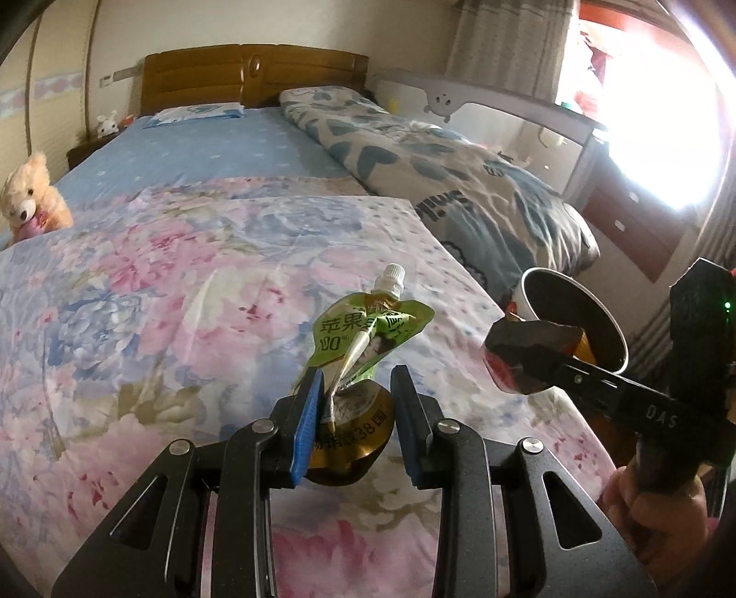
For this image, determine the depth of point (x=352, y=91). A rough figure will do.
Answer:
67 in.
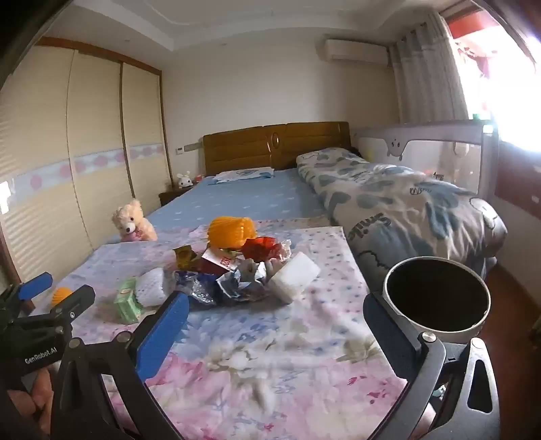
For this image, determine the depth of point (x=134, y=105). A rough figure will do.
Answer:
64 in.
